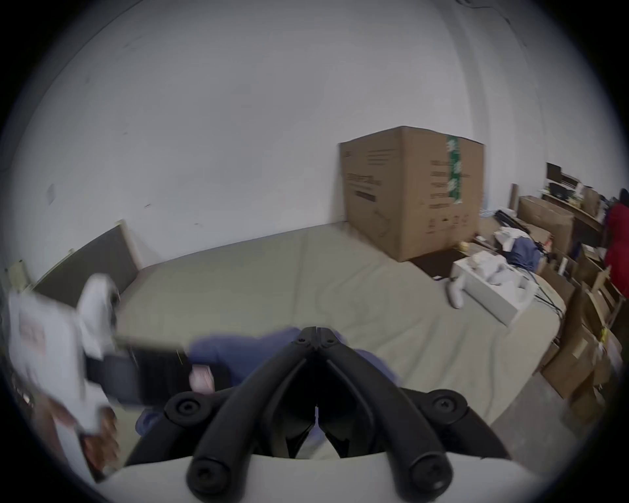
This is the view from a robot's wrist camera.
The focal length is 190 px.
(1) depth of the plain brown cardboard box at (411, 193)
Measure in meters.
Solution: 0.561
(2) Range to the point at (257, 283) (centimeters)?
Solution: 65.3
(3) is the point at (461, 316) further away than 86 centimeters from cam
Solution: no
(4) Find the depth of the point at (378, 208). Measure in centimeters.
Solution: 75.5
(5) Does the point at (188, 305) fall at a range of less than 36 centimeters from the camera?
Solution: no
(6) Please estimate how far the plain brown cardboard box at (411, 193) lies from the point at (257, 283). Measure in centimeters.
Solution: 62.9
